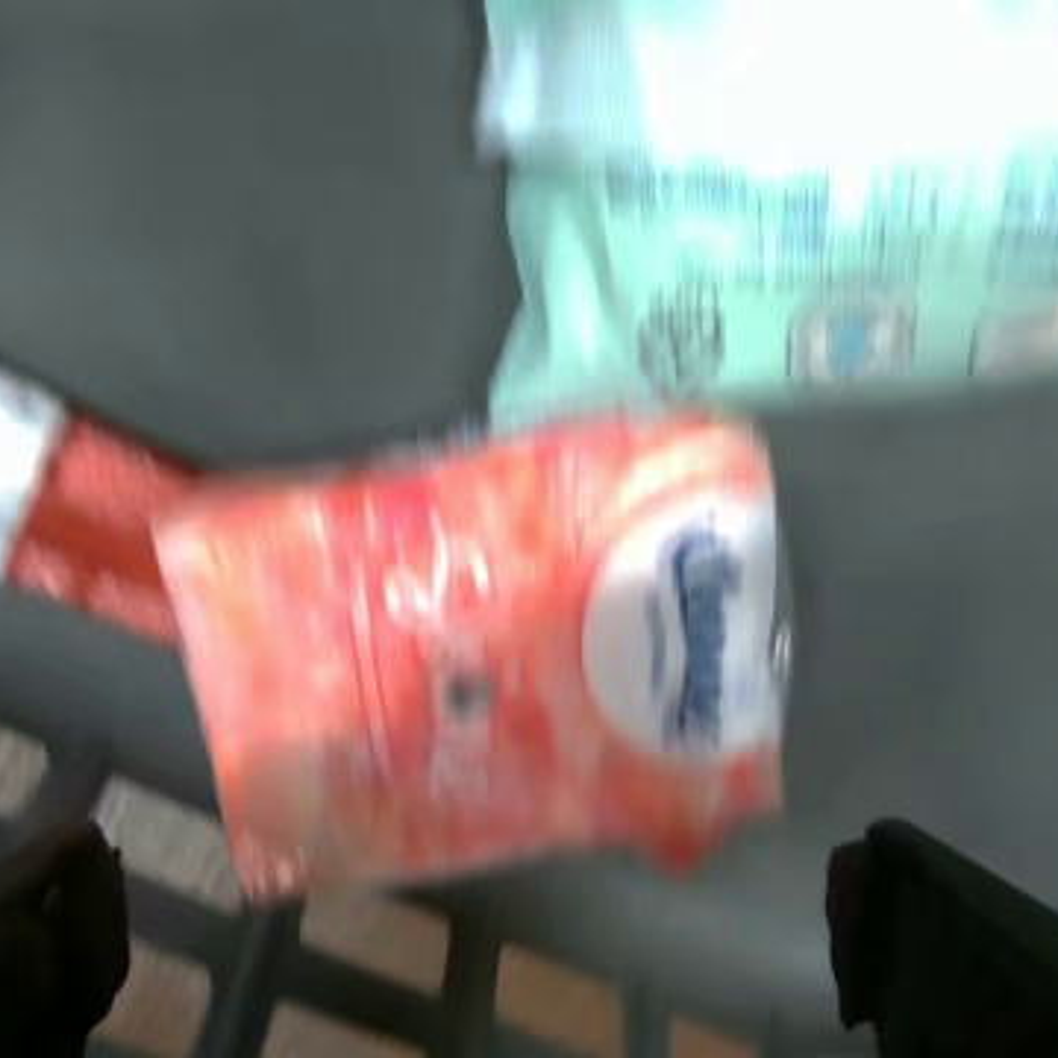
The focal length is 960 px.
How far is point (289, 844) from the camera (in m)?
0.122
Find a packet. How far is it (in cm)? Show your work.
Location: (483, 621)
Edge pixels: (198, 699), (787, 622)
Span in the image = √((787 - 198)² + (699 - 622)²) = 594 px
Physical span ≈ 7.3 cm
Distance from the camera = focal length · physical span / span in the image = 960 · 7.3 / 594 = 11.8 cm
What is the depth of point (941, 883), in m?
0.078
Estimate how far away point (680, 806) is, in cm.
12.4
